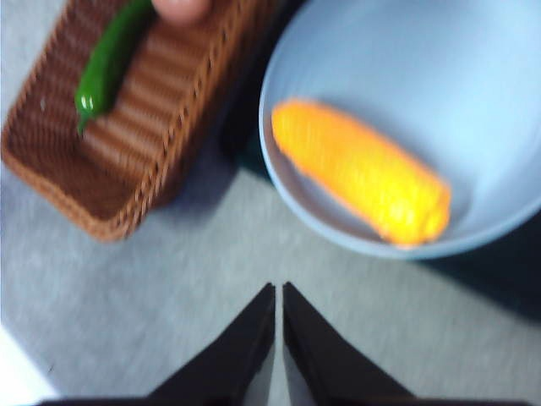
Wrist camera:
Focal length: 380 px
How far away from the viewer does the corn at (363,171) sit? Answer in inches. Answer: 8.6 in
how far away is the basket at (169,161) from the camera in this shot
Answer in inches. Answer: 10.4 in
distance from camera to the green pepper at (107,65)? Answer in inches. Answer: 13.6 in
